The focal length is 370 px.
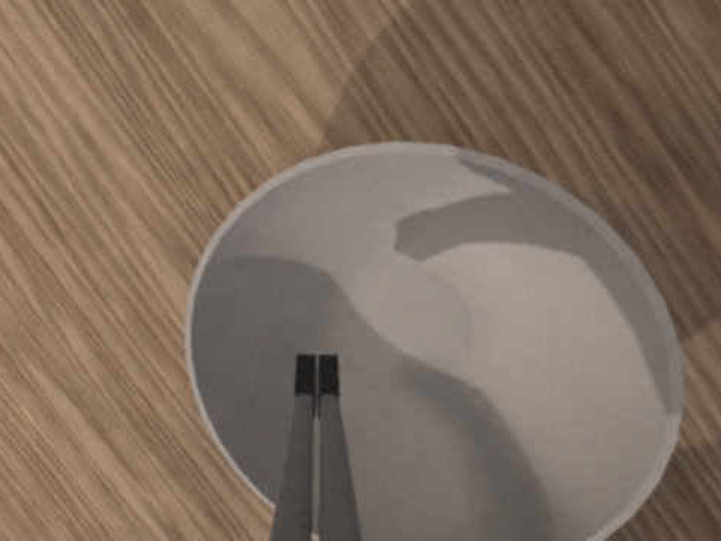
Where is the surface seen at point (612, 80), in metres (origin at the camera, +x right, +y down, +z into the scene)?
(0.091, -0.070, 0.148)

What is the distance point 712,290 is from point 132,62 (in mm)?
282

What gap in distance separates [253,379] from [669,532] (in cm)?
20.8

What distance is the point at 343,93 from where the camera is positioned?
16.6cm

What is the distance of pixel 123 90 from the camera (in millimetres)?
187

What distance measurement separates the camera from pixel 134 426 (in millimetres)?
252

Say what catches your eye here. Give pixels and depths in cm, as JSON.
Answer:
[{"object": "bowl", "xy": [440, 344], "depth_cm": 18.4}]

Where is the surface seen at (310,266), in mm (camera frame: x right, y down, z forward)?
(-26, -2, 179)

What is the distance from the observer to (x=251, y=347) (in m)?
0.179

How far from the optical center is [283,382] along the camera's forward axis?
18.9 centimetres

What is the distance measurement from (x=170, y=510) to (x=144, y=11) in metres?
0.331

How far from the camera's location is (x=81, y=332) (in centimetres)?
24.0

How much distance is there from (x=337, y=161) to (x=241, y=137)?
0.290 feet

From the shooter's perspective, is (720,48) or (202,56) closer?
(720,48)

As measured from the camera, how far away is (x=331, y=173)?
0.434ft

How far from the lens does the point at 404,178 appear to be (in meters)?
0.140
